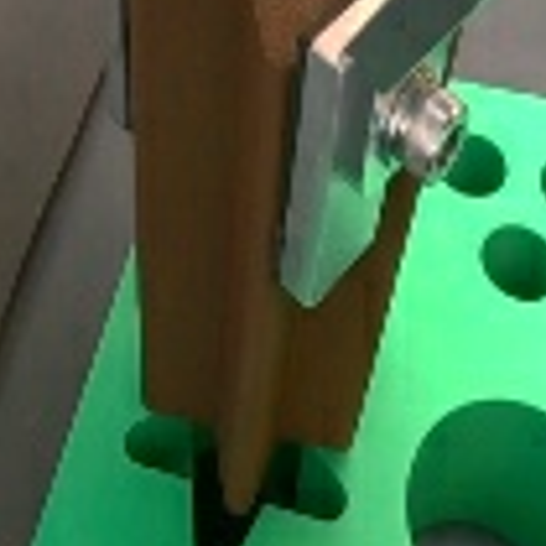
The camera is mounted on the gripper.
From where the picture was taken, the point at column 2, row 361 is about 28 cm away.
The distance separating the point at column 481, row 226 and the point at column 335, row 408 is roughly 9 cm.
Between the point at column 309, row 330 and the point at column 465, row 33, the one that comes first in depth is the point at column 309, row 330.
